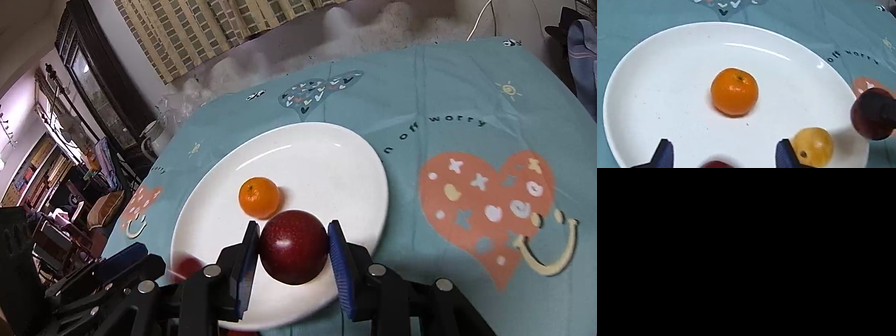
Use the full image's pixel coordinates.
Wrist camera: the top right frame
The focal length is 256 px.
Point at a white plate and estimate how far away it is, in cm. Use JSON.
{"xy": [657, 81], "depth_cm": 25.9}
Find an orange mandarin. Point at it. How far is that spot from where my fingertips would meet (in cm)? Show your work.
Where the fingertips would meet: pixel (722, 145), depth ≈ 13.1 cm
Orange mandarin: pixel (734, 90), depth ≈ 22.9 cm
Ahead = object depth − fingertip depth = 22.9 − 13.1 = 9.8 cm
Right of the fingertips ≈ 1.1 cm
Down from the fingertips ≈ -2.4 cm
Straight-line distance = √(ahead² + right² + down²) = √(9.8² + 1.1² + (-2.4)²) = 10.1 cm
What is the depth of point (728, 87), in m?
0.23
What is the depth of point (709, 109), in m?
0.25
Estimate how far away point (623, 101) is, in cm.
21.9
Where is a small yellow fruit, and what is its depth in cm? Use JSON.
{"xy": [812, 147], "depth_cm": 19.9}
